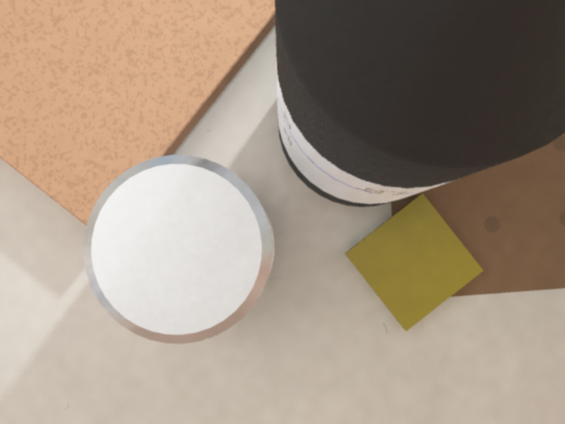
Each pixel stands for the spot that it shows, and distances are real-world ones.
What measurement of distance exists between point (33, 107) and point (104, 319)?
0.372 ft

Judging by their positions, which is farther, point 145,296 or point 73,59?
point 73,59

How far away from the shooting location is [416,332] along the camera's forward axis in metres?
0.43

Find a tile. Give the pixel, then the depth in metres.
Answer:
(414, 261), 0.423 metres

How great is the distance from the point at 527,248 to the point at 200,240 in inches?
7.61

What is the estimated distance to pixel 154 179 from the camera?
1.053 ft

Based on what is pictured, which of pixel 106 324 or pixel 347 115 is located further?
pixel 106 324

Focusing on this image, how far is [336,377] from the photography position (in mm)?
428

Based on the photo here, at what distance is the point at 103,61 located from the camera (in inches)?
16.17

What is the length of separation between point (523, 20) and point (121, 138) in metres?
0.28

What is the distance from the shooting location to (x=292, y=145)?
337mm

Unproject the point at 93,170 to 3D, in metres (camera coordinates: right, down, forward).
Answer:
(-0.093, -0.020, 0.409)

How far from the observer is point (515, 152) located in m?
0.20

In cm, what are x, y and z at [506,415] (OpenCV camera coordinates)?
(11.5, 10.5, 42.7)

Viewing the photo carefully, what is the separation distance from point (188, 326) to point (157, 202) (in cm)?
4.9

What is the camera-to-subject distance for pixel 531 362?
1.405 feet

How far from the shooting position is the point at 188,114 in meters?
0.41

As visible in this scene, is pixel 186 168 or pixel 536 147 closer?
pixel 536 147
